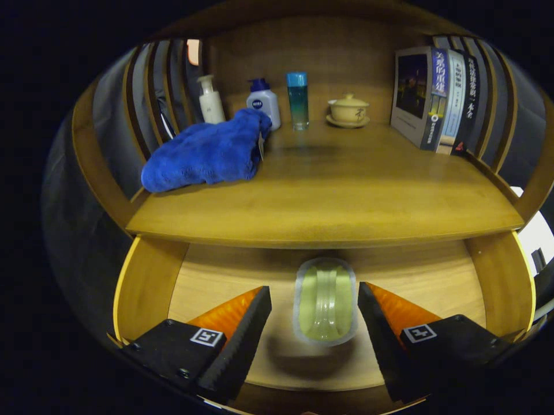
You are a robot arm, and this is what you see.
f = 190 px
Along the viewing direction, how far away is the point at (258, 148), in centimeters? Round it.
24 cm
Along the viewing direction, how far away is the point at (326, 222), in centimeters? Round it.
17 cm
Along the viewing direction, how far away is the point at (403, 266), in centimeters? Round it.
21 cm
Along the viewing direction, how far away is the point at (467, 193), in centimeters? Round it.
15 cm
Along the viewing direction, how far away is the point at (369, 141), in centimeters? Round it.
29 cm
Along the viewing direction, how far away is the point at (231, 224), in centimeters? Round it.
18 cm
